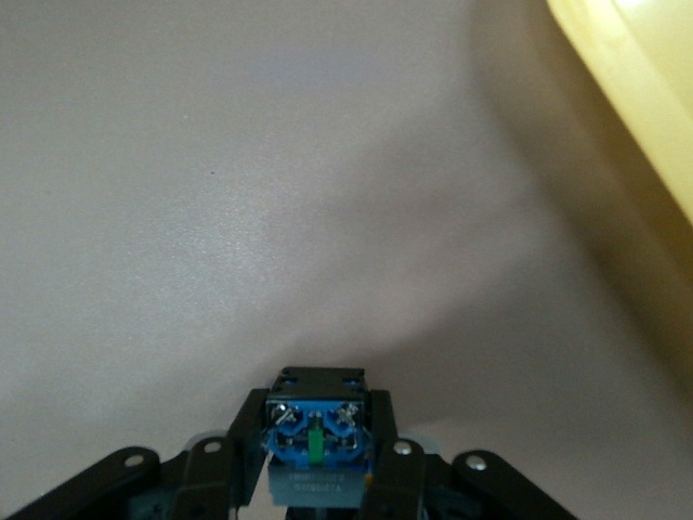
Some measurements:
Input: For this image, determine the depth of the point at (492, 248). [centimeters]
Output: 15.5 centimeters
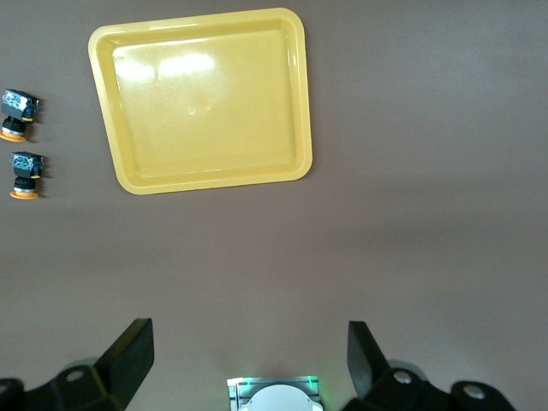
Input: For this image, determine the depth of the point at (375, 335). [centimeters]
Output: 67.9 centimeters
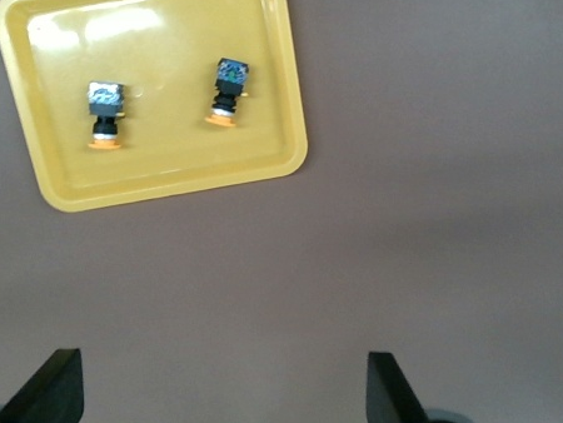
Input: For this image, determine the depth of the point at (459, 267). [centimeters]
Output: 67.4 centimeters
